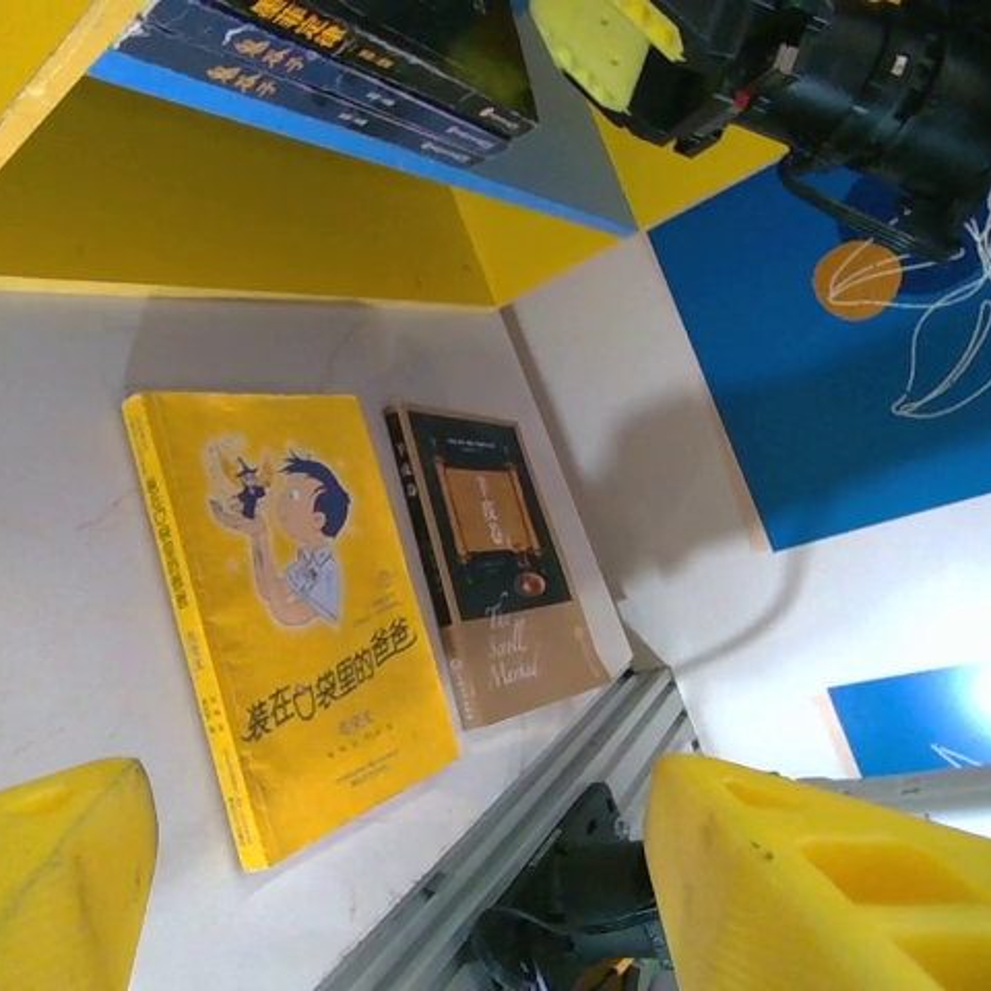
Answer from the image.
The slanting book at <517, 638> stays put; to reach it, must the dark blue book at <213, 29> move farther from the camera or closer to it? Answer: farther
Answer right or left: where is the slanting book at <517, 638> relative to the yellow book at <265, 490> in the photo? Answer: right
To get to the dark blue book at <213, 29>, must the slanting book at <517, 638> move right or left in the picture? Answer: left
i need to know: does the yellow book at <265, 490> go farther from the camera or closer to the camera when it's moved to the dark blue book at <213, 29>? Answer: closer
To land on the slanting book at <517, 638>, should the dark blue book at <213, 29> move up or down on screen? Answer: down
which way does the yellow book at <265, 490> move in the image to get to the dark blue book at <213, 29>, up or down? Answer: up
